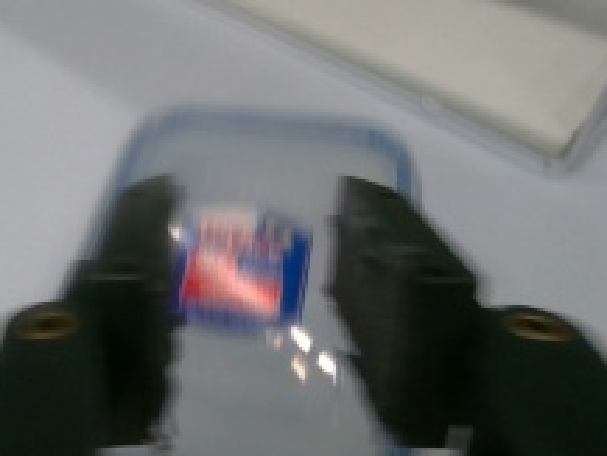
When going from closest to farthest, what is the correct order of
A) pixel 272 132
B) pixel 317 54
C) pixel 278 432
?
pixel 278 432 → pixel 272 132 → pixel 317 54

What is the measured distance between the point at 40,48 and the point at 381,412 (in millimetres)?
292

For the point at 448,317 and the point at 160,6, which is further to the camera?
the point at 160,6

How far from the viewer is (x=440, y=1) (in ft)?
1.032

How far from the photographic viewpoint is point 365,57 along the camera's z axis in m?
0.285

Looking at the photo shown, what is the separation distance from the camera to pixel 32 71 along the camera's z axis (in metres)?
0.291

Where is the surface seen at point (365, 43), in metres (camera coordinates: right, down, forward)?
(0.028, -0.087, 0.292)

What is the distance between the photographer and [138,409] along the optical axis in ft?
0.253

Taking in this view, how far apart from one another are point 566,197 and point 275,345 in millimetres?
131

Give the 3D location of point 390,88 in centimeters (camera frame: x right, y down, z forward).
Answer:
(3.8, -6.4, 28.6)

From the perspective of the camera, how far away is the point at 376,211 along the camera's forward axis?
3.78 inches

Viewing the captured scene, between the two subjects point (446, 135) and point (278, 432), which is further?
point (446, 135)

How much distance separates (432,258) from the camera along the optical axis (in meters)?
0.082

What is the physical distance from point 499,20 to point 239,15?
12.7cm

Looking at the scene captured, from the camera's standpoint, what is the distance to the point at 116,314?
7.3 cm

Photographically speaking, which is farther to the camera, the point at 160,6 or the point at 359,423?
the point at 160,6

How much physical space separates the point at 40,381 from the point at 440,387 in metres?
0.049

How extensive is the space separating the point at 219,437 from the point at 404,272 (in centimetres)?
12.7

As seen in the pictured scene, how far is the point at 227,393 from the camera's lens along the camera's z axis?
19.6 centimetres

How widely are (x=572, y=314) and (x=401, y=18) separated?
16.0 cm

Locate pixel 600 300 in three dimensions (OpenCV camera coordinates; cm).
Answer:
(9.8, 2.4, 22.7)

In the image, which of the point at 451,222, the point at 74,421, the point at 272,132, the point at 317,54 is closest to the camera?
the point at 74,421

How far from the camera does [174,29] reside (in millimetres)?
318
